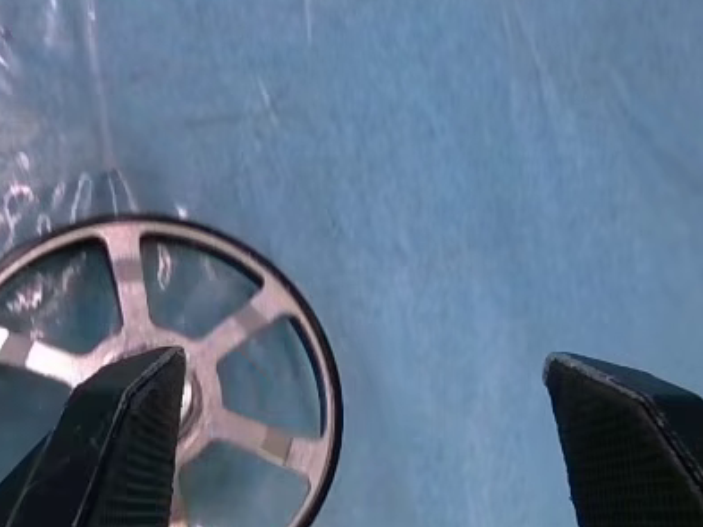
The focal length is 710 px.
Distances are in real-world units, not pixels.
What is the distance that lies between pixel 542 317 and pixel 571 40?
9.1 centimetres

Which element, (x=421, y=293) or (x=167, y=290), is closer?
(x=167, y=290)

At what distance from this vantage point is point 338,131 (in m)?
0.196

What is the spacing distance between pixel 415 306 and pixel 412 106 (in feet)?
0.189

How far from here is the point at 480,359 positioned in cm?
21.0

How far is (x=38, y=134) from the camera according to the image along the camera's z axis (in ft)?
0.510

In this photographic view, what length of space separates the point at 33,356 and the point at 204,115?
0.073 meters

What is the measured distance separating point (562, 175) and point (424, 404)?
87mm

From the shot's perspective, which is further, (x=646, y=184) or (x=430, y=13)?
(x=646, y=184)

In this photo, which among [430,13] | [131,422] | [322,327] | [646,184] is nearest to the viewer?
[131,422]

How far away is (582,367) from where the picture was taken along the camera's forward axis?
0.325 feet

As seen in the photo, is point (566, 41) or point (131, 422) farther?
point (566, 41)

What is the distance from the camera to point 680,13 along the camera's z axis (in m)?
0.262

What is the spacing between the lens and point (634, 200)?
244mm

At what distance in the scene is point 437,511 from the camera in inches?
7.80

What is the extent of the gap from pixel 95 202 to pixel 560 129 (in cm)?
14.7

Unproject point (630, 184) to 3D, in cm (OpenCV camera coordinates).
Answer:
(9.3, -2.6, 24.5)

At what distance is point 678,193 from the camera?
25.5cm

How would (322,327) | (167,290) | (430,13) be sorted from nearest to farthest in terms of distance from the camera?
(167,290) < (322,327) < (430,13)

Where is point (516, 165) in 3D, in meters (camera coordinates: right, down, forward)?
(0.050, -0.030, 0.223)

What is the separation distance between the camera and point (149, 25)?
6.86 inches

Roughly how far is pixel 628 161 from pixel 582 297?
0.051 m

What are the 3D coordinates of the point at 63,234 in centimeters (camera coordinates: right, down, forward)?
(-6.3, -0.6, 15.0)
